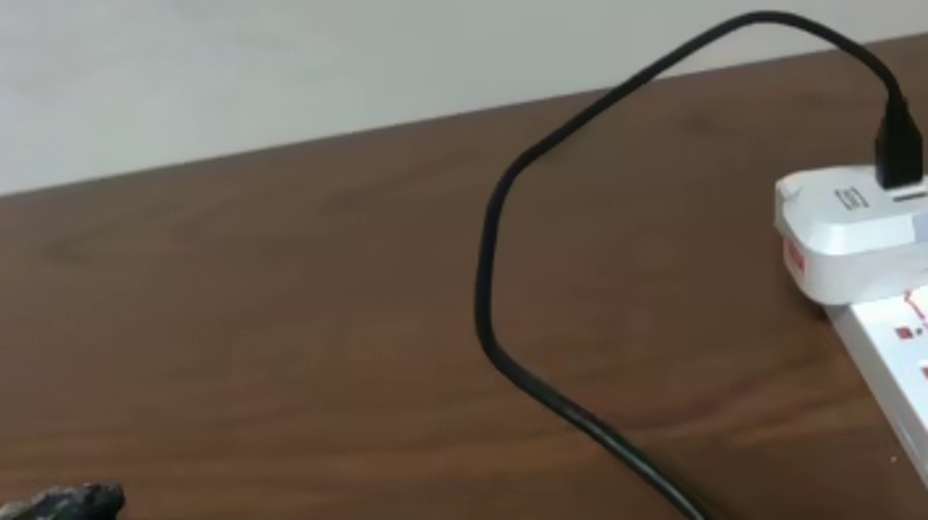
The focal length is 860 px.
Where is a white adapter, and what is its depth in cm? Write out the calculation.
Pixel: (874, 237)
Edge pixels: (869, 166), (886, 296)
Apparent span = sqrt((886 - 869)^2 + (296 - 166)^2) = 131 px
Actual span: about 5.4 cm
Depth = focal length * actual span / apparent span = 860 * 5.4 / 131 = 35.5 cm
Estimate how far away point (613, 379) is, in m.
0.358
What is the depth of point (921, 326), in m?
0.314
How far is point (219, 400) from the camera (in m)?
0.394
